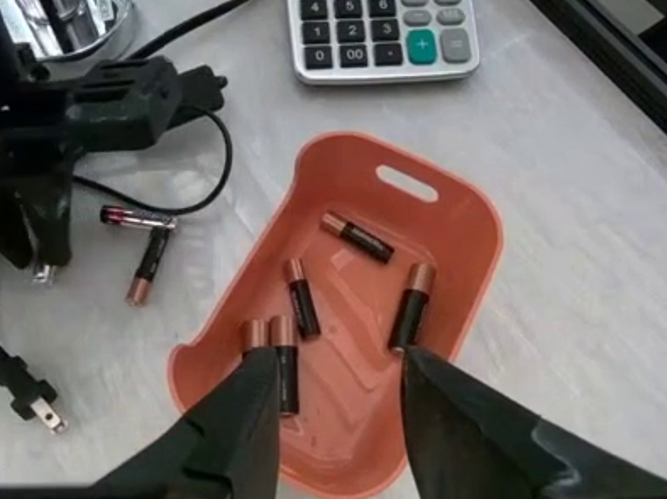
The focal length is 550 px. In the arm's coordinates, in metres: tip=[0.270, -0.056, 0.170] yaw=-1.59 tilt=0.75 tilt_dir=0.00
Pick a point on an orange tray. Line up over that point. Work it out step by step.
Orange tray: at (342, 440)
Going straight down, the gripper lands at: (328, 457)
Error right in the image: about 0.008 m
Error up in the image: about 0.008 m
Image right, in the arm's axes = (cos(yaw), sin(yaw)) = (cos(-1.59), sin(-1.59)) = (-0.019, -1.000)
Image up, in the arm's axes = (-sin(yaw), cos(yaw)) = (1.000, -0.019)
Move = error right * image right + error up * image up = 0.008 * (-0.019, -1.000) + 0.008 * (1.000, -0.019) = (0.008, -0.008) m
Goal = tip + move = (0.270, -0.056) + (0.008, -0.008) = (0.278, -0.064) m
Length of the move = sqrt(0.008^2 + (-0.008)^2) = 0.011 m
Lined up before moving (within 0.02 m)? 0.011 < 0.02, so yes
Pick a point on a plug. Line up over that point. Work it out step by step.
Plug: at (34, 394)
Going straight down, the gripper lands at: (328, 457)
Error right in the image: about -0.139 m
Error up in the image: about 0.026 m
Image right, in the arm's axes = (cos(yaw), sin(yaw)) = (cos(-1.59), sin(-1.59)) = (-0.019, -1.000)
Image up, in the arm's axes = (-sin(yaw), cos(yaw)) = (1.000, -0.019)
Move = error right * image right + error up * image up = -0.139 * (-0.019, -1.000) + 0.026 * (1.000, -0.019) = (0.029, 0.139) m
Goal = tip + move = (0.270, -0.056) + (0.029, 0.139) = (0.299, 0.083) m
Length of the move = sqrt(0.029^2 + 0.139^2) = 0.142 m
Lined up before moving (within 0.02 m)? 0.142 >= 0.02, so no
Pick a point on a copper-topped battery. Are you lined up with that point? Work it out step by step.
Copper-topped battery: at (302, 296)
Going straight down, the gripper lands at: (328, 457)
Error right in the image: about -0.013 m
Error up in the image: about 0.079 m
Image right, in the arm's axes = (cos(yaw), sin(yaw)) = (cos(-1.59), sin(-1.59)) = (-0.019, -1.000)
Image up, in the arm's axes = (-sin(yaw), cos(yaw)) = (1.000, -0.019)
Move = error right * image right + error up * image up = -0.013 * (-0.019, -1.000) + 0.079 * (1.000, -0.019) = (0.079, 0.011) m
Goal = tip + move = (0.270, -0.056) + (0.079, 0.011) = (0.349, -0.045) m
Length of the move = sqrt(0.079^2 + 0.011^2) = 0.080 m
Lined up (within 0.02 m)? 0.080 >= 0.02, so no
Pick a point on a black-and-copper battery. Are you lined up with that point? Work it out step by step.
Black-and-copper battery: at (422, 274)
Going straight down, the gripper lands at: (328, 457)
Error right in the image: about 0.051 m
Error up in the image: about 0.092 m
Image right, in the arm's axes = (cos(yaw), sin(yaw)) = (cos(-1.59), sin(-1.59)) = (-0.019, -1.000)
Image up, in the arm's axes = (-sin(yaw), cos(yaw)) = (1.000, -0.019)
Move = error right * image right + error up * image up = 0.051 * (-0.019, -1.000) + 0.092 * (1.000, -0.019) = (0.091, -0.053) m
Goal = tip + move = (0.270, -0.056) + (0.091, -0.053) = (0.361, -0.109) m
Length of the move = sqrt(0.091^2 + (-0.053)^2) = 0.105 m
Lined up (within 0.02 m)? 0.105 >= 0.02, so no
